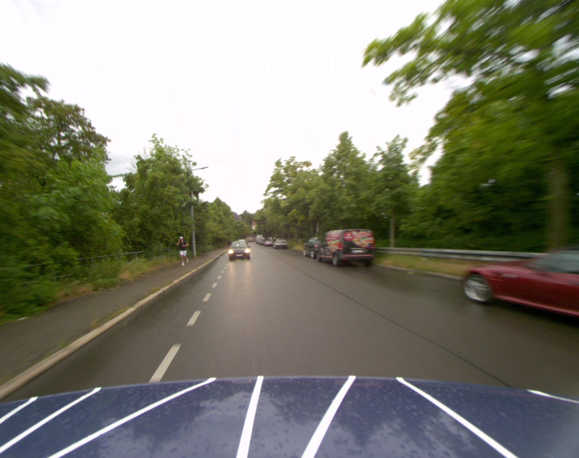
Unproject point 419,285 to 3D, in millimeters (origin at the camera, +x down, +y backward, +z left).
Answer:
(2266, -11215, -5023)

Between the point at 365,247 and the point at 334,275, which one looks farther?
the point at 365,247

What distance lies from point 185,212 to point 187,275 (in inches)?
571

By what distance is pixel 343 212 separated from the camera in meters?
22.1

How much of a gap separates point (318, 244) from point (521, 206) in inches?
361

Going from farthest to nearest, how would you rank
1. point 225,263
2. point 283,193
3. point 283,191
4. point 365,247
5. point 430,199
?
1. point 283,191
2. point 283,193
3. point 225,263
4. point 430,199
5. point 365,247

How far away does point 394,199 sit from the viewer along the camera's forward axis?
14.2 m

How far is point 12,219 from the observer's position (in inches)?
234

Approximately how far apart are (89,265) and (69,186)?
9.63 feet

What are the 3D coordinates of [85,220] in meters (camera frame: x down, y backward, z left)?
(-0.31, -9.07, 7.40)

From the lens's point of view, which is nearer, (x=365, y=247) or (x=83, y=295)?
(x=83, y=295)

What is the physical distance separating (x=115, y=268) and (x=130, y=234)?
12.5 feet

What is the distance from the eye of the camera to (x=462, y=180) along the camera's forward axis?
1047cm

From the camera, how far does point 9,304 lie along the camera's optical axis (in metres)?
5.11

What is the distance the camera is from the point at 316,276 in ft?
37.4

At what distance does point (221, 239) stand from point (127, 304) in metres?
44.9

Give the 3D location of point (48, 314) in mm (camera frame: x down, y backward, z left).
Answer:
(2033, -5790, 5762)

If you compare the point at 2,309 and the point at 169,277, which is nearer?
the point at 2,309

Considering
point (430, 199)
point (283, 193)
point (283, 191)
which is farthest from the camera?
point (283, 191)

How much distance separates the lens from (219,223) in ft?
159

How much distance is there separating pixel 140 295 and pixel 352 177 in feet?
50.1

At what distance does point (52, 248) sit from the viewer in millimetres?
7721

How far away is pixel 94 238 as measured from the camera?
987cm
